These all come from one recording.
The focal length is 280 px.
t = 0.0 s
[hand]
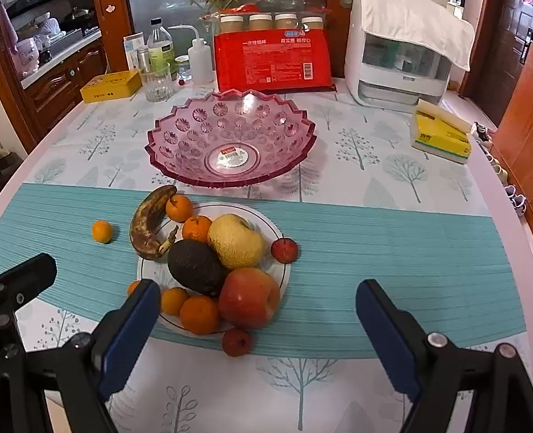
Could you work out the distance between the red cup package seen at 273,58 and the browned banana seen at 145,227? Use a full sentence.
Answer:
The distance separating the red cup package seen at 273,58 and the browned banana seen at 145,227 is roughly 477 mm.
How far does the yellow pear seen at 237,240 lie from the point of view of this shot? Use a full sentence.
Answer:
The camera sees the yellow pear seen at 237,240 at a depth of 307 mm.
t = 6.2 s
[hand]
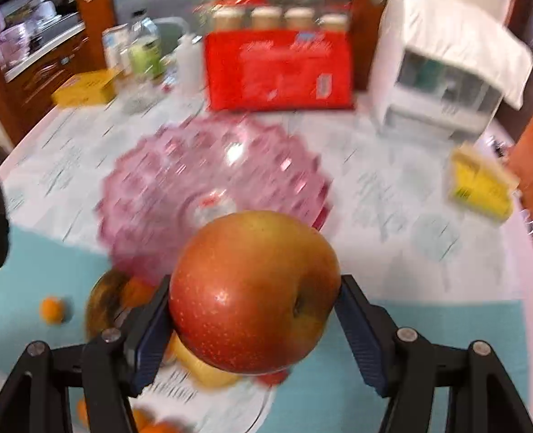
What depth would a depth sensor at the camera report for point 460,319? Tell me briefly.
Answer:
Point 460,319 has a depth from the camera of 284 mm.
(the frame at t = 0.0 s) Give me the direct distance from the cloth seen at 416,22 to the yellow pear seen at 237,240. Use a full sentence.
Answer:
Measured point to point, the cloth seen at 416,22 and the yellow pear seen at 237,240 are 570 mm apart.
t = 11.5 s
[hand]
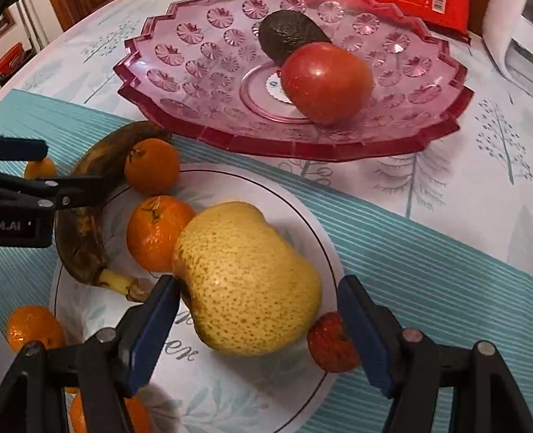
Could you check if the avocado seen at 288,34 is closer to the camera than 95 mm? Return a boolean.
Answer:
False
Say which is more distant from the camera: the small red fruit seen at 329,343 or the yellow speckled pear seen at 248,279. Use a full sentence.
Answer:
Of the small red fruit seen at 329,343 and the yellow speckled pear seen at 248,279, the one with the larger depth is the small red fruit.
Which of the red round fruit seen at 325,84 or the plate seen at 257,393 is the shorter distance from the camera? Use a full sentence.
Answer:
For the red round fruit seen at 325,84 versus the plate seen at 257,393, closer to the camera is the plate.
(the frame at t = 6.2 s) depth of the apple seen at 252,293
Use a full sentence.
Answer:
Measured from the camera, the apple seen at 252,293 is 83 mm away.
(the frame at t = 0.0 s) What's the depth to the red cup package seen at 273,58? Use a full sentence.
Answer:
The red cup package seen at 273,58 has a depth from the camera of 572 mm.
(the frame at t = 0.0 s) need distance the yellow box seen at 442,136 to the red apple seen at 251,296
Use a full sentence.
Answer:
The red apple seen at 251,296 lies at a distance from the yellow box seen at 442,136 of about 492 mm.
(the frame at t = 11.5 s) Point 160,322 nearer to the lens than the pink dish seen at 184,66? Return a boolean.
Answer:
True
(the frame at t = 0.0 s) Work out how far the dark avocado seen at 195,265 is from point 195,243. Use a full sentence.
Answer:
From the dark avocado seen at 195,265 to point 195,243 it is 29 mm.
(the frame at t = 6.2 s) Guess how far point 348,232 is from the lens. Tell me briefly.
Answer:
The range from the camera to point 348,232 is 361 mm.
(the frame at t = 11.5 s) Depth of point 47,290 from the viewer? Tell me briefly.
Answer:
The depth of point 47,290 is 154 mm.
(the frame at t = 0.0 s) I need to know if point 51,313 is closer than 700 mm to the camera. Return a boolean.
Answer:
True
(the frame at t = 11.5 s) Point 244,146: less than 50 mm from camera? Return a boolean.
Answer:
False
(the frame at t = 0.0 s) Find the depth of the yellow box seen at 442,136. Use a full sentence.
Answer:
The distance from the camera to the yellow box seen at 442,136 is 471 mm.
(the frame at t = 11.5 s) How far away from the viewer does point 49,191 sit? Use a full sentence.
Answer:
Judging by eye, point 49,191 is 106 mm from the camera.
